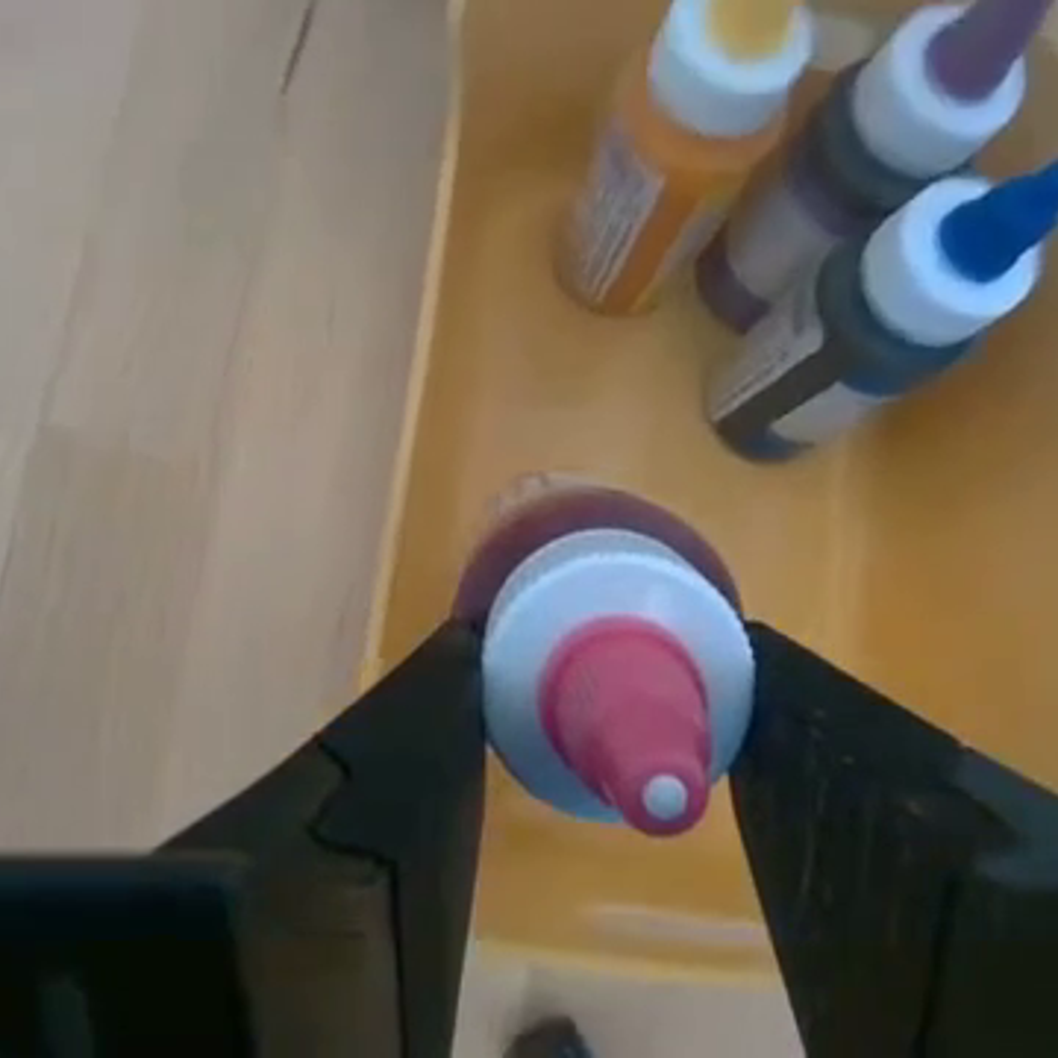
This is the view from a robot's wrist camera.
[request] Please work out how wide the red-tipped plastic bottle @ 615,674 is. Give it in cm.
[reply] 2.6 cm.
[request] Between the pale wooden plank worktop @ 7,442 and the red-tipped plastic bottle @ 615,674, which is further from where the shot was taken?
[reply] The pale wooden plank worktop.
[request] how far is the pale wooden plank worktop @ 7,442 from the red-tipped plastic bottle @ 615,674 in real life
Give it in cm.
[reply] 20.6 cm.
